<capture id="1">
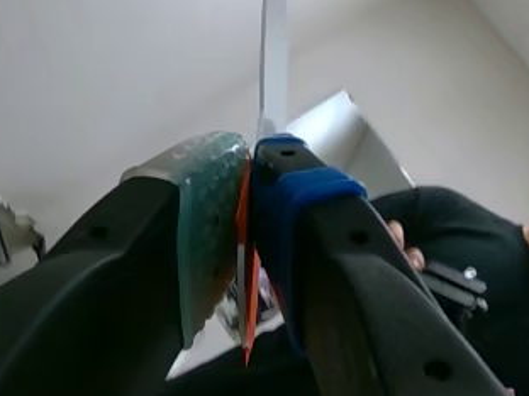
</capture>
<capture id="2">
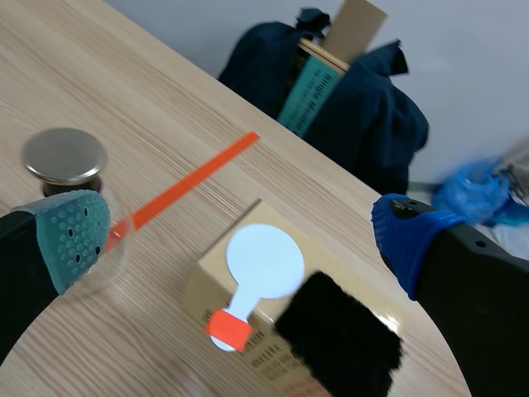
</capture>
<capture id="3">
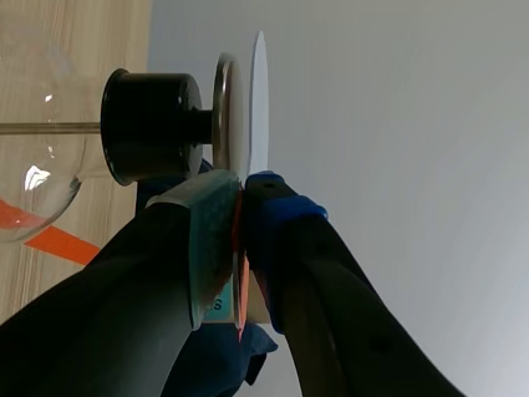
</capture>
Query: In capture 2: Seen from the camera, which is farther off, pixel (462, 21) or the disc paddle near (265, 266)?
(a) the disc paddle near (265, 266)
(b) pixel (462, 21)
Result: (b) pixel (462, 21)
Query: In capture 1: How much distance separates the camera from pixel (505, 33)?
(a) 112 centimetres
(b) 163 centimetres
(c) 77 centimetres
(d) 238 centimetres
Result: (d) 238 centimetres
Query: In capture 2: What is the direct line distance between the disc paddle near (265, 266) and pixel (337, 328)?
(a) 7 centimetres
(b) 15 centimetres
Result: (a) 7 centimetres
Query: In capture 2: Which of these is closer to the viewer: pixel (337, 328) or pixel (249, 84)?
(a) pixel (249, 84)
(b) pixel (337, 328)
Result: (b) pixel (337, 328)
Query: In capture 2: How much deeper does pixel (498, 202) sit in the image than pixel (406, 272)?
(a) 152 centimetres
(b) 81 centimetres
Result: (a) 152 centimetres
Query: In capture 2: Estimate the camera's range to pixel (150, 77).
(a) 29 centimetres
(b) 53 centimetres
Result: (b) 53 centimetres
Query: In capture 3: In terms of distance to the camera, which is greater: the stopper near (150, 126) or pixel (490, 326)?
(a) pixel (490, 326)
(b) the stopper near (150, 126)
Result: (a) pixel (490, 326)
